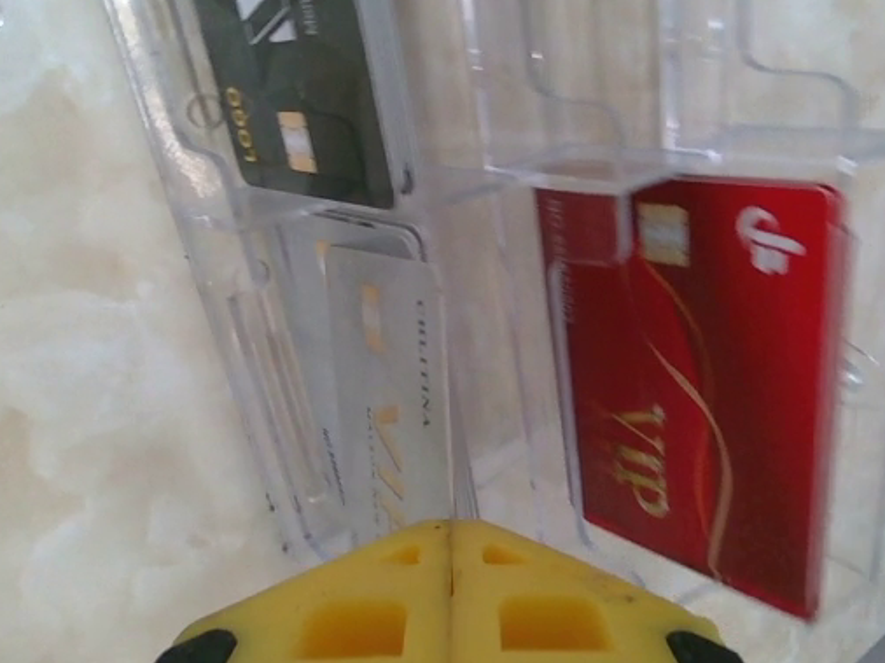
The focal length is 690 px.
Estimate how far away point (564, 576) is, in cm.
7.4
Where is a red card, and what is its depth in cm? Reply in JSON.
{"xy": [700, 340], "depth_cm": 12.3}
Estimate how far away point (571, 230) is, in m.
0.132
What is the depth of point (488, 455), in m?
0.213
